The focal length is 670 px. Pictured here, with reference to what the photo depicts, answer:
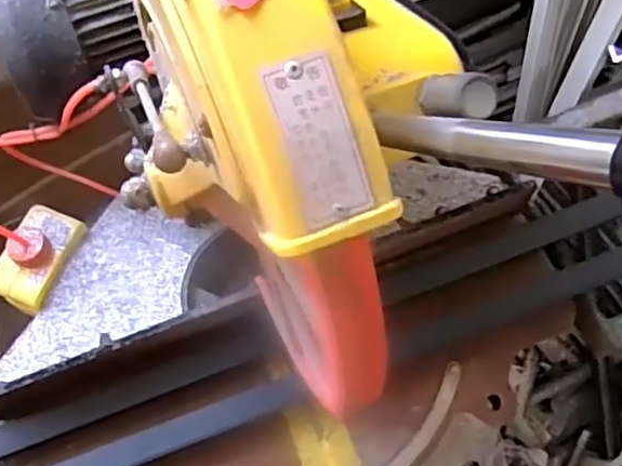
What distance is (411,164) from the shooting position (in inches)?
29.17

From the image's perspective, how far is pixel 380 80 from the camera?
387 mm

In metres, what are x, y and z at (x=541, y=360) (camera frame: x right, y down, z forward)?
(0.450, 0.254, 1.348)

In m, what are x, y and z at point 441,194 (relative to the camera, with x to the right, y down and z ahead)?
(0.135, -0.040, 0.716)

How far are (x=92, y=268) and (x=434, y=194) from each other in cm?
36.1

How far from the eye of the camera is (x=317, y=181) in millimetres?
243

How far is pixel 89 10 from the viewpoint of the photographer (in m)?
0.553

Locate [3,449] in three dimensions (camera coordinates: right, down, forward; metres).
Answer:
(-0.285, 0.201, 0.604)

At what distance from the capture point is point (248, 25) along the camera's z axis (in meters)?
0.241

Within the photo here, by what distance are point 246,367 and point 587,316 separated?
354 mm

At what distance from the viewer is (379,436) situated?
642 mm

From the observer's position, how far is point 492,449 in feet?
4.166

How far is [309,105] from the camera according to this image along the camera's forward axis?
0.789ft

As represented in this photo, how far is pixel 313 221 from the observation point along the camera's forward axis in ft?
0.805
